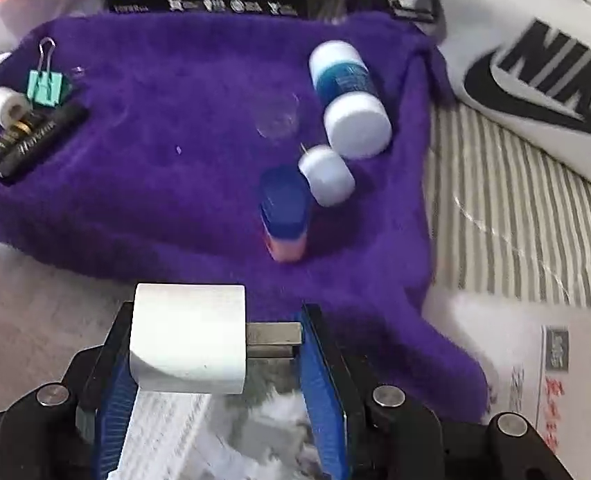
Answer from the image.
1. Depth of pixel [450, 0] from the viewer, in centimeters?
21.7
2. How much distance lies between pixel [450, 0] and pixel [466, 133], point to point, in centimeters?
8.8
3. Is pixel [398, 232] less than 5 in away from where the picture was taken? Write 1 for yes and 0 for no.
0
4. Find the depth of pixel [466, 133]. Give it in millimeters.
264
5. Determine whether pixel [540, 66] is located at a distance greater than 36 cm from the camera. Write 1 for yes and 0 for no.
0
